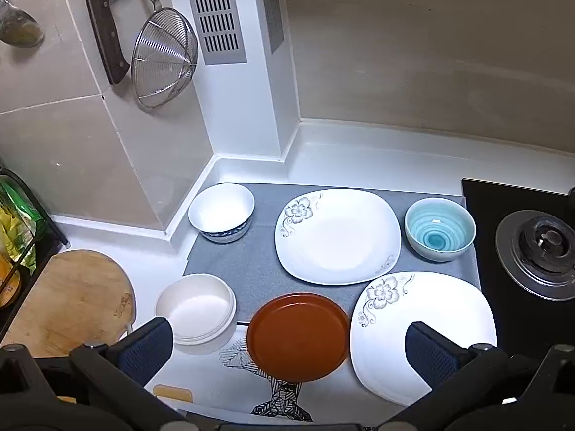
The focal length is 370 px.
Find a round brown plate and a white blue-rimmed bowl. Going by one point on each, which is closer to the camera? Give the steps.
Round brown plate: pixel (298, 335), depth ≈ 52.3 cm
White blue-rimmed bowl: pixel (221, 212), depth ≈ 65.5 cm
Depths: 52.3 < 65.5
Answer: round brown plate
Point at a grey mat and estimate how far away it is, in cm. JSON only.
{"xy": [253, 265], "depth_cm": 62.6}
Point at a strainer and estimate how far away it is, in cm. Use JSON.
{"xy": [163, 57], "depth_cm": 46.9}
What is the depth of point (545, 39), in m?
0.510
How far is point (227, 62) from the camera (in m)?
0.595
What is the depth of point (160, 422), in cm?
6.4
